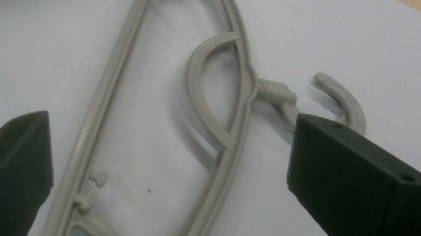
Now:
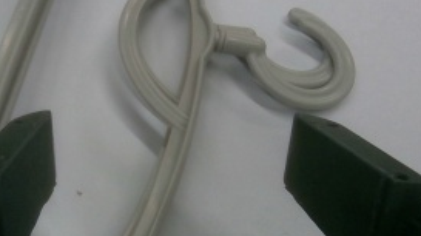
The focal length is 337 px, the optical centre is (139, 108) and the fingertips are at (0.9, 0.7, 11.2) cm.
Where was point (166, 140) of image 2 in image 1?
[219, 159]
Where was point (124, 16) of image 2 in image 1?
[190, 62]
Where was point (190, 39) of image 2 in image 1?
[238, 87]
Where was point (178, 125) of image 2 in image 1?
[229, 148]
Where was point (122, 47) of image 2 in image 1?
[189, 85]
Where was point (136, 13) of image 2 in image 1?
[201, 60]
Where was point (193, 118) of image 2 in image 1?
[241, 144]
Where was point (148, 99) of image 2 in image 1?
[207, 125]
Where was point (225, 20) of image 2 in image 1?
[265, 76]
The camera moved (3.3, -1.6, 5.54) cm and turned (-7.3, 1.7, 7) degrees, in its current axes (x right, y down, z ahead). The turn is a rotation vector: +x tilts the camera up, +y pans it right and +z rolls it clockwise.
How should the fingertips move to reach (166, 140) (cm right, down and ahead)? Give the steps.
Same point in image 1: (219, 159)
Lens distortion: small
Without the rotation = (219, 159) rotated by (7.3, -1.7, -7) degrees = (211, 106)
Shift in x = 211 − 166 = 45 px
Pixels from centre = 211 − 139 = 72 px
Depth = (focal length × move right − pixels from centre × move ahead) / shift = (337 × 3.3 − 72 × 5.54) / 45 = (1112.1 − 398.88) / 45 = 713.22 / 45 = 15.8 cm
Right of the camera = (x − centre x) × depth / focal length = (166 − 139) × 15.8 / 337 = 1.3 cm
Down from the camera = (y − centre y) × depth / focal length = (140 − 108) × 15.8 / 337 = 1.5 cm
From the fingertips = (right, down, depth) − fingertips = (1.3, 1.5, 15.8) − (0.9, 0.7, 11.2) = (0.4, 0.8, 4.6) cm
Would closing now pinch that exact spot? no
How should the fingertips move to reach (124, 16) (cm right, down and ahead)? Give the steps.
Same point in image 1: (190, 62)
Lens distortion: small
Without the rotation = (190, 62) rotated by (7.3, -1.7, -7) degrees = (172, 12)
Shift in x = 172 − 124 = 48 px
Pixels from centre = 172 − 139 = 33 px
Depth = (focal length × move right − pixels from centre × move ahead) / shift = (337 × 3.3 − 33 × 5.54) / 48 = (1112.1 − 182.82) / 48 = 929.28 / 48 = 19.4 cm
Right of the camera = (x − centre x) × depth / focal length = (124 − 139) × 19.4 / 337 = -0.9 cm
Down from the camera = (y − centre y) × depth / focal length = (16 − 108) × 19.4 / 337 = -5.3 cm
From the fingertips = (right, down, depth) − fingertips = (-0.9, -5.3, 19.4) − (0.9, 0.7, 11.2) = (-1.8, -6.0, 8.2) cm
Would closing now pinch that exact spot? no
